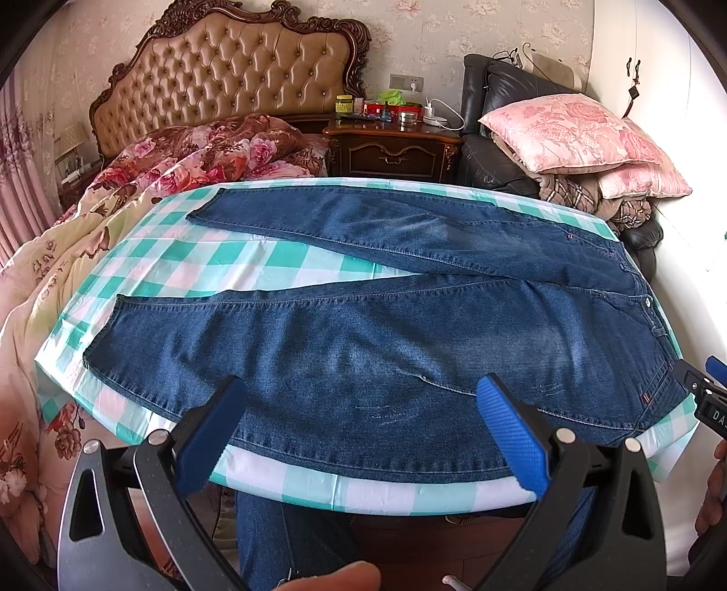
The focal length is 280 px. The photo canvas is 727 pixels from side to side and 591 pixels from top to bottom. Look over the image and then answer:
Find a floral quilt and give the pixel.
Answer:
(150, 181)

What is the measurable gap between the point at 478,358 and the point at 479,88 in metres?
1.294

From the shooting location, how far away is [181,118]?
121.1cm

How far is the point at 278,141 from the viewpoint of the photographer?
1003mm

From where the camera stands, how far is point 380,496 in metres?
0.196

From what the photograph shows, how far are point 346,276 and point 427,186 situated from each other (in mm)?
333

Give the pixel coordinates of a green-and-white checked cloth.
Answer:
(191, 254)

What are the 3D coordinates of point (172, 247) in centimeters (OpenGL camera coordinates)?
(-36.2, 10.0, -44.2)

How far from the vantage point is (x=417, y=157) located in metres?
1.069

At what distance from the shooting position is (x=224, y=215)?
19.96 inches

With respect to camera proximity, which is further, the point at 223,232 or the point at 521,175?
the point at 521,175

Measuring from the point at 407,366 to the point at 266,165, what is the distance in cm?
101.8

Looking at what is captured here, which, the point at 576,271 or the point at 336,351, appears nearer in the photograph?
the point at 336,351

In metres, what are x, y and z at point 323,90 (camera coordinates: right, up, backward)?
(-0.200, 1.079, -1.145)

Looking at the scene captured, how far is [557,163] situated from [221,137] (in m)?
1.252

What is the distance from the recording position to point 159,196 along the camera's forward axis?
64.3 centimetres

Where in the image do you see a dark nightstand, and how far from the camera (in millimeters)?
[391, 145], 1040 millimeters

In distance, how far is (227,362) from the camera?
286 millimetres

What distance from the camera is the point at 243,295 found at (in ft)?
1.148

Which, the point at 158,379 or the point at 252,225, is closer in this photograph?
the point at 158,379
